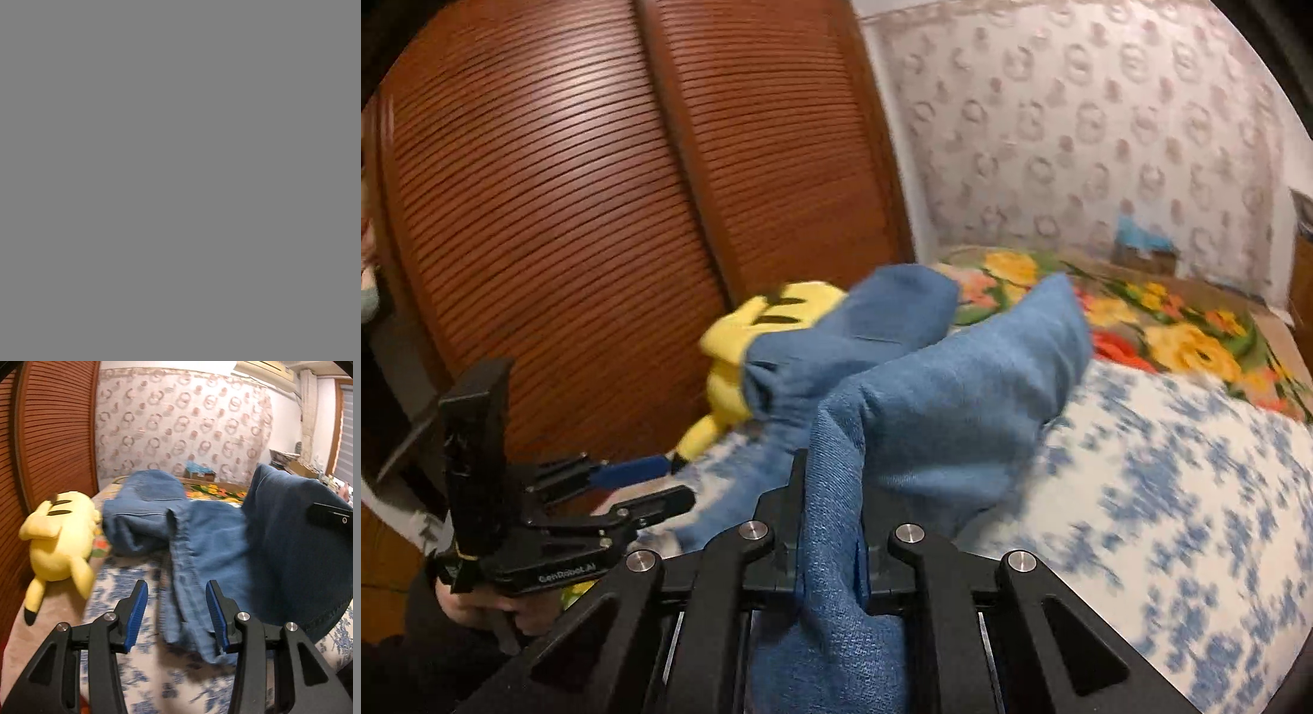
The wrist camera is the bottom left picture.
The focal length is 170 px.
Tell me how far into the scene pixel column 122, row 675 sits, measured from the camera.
12.1 centimeters.
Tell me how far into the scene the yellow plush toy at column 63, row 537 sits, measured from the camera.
39.0 centimeters.
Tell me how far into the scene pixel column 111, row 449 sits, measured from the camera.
178.8 centimeters.
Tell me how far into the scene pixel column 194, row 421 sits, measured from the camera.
164.8 centimeters.
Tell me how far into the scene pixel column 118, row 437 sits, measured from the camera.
170.2 centimeters.
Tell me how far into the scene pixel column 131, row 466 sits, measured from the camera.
194.7 centimeters.
